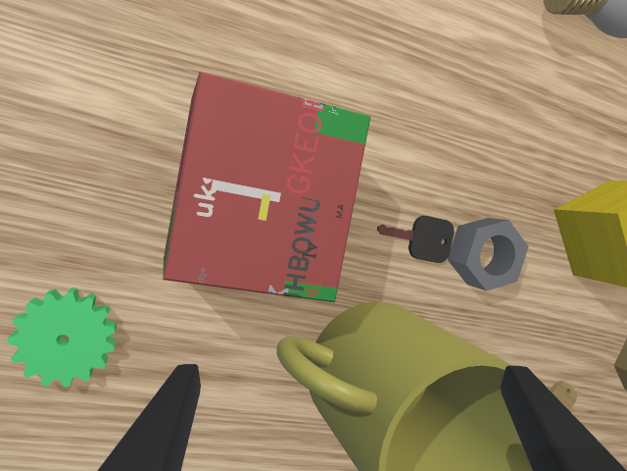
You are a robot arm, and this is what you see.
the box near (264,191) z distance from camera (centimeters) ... 20
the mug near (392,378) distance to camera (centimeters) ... 21
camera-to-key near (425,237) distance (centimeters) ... 30
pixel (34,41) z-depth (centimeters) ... 23
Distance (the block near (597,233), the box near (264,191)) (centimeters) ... 22
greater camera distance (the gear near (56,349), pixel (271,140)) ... gear near (56,349)
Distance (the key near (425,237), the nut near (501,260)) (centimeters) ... 5
